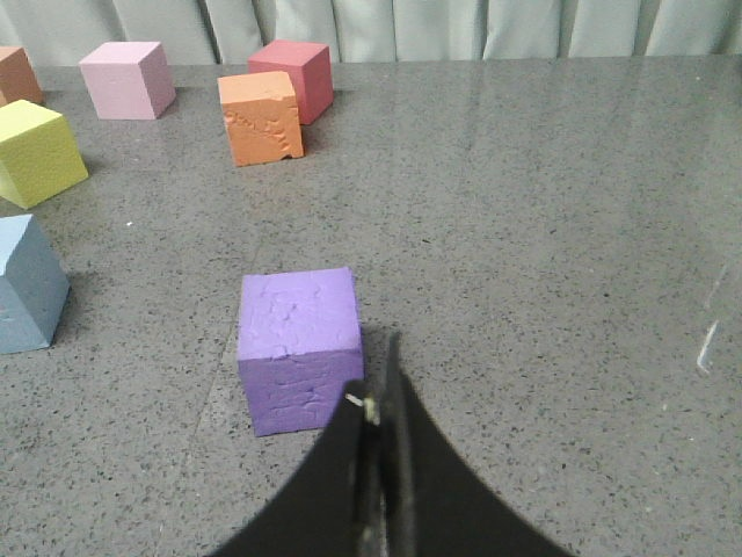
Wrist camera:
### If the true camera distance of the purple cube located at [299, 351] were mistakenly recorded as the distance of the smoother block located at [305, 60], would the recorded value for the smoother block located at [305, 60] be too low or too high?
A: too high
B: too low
B

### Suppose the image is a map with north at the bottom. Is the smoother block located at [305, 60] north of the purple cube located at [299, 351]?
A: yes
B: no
B

